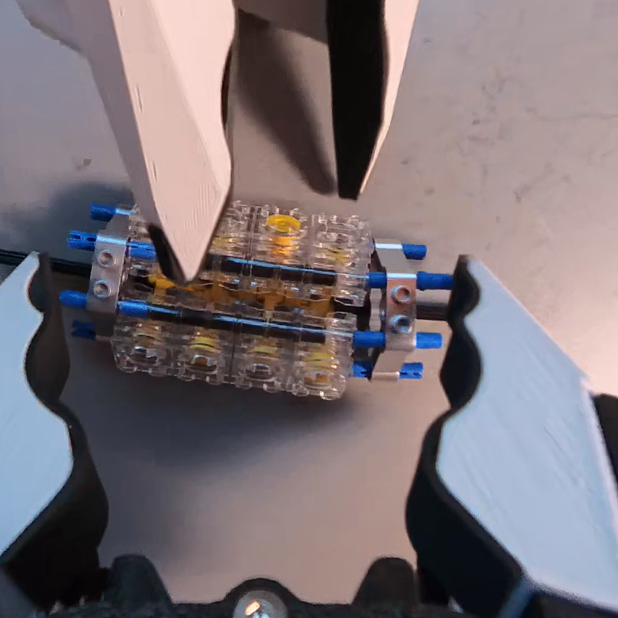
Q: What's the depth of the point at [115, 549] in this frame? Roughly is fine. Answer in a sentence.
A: From the look of it, the point at [115, 549] is 15 cm from the camera.
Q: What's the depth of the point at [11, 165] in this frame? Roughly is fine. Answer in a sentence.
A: From the look of it, the point at [11, 165] is 15 cm from the camera.
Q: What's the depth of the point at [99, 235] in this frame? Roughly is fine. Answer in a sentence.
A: From the look of it, the point at [99, 235] is 13 cm from the camera.
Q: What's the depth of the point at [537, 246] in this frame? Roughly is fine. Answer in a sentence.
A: From the look of it, the point at [537, 246] is 17 cm from the camera.
